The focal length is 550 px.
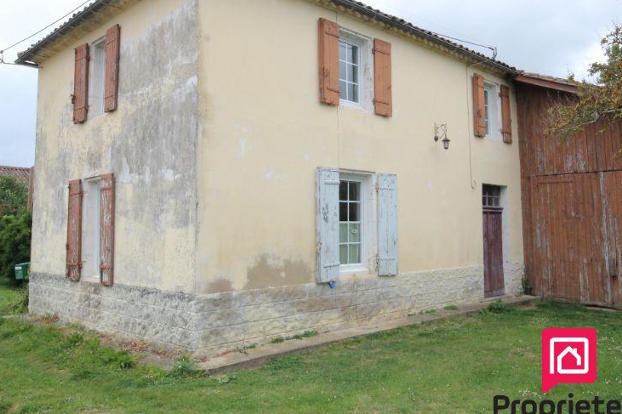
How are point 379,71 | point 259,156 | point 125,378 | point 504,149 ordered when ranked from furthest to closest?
point 504,149 → point 379,71 → point 259,156 → point 125,378

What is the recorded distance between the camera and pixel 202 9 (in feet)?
23.3

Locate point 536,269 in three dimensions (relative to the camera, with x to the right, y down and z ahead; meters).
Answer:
(4.98, 1.37, 11.94)

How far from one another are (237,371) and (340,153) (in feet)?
12.1

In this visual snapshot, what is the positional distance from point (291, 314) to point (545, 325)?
4391 millimetres

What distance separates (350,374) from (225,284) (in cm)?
199

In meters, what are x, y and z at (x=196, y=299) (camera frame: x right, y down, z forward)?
(-1.38, 1.12, 6.89)

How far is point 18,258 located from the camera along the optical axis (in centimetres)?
1680

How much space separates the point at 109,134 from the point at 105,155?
343 millimetres

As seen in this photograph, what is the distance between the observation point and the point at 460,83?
11.0 meters

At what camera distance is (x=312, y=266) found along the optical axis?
26.6ft

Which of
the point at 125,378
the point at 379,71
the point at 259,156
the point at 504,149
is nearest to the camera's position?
the point at 125,378

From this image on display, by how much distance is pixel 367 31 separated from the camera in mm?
9223

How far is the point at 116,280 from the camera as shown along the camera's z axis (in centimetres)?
853

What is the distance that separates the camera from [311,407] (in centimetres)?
513

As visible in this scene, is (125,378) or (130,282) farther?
(130,282)

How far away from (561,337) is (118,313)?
6.08 metres

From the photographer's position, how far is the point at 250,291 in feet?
24.2

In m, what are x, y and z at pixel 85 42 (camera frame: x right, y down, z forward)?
(-3.93, -2.90, 9.85)

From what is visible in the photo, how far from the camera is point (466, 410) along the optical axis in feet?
16.3

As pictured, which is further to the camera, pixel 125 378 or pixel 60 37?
pixel 60 37

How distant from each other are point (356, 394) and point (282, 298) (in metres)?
2.42
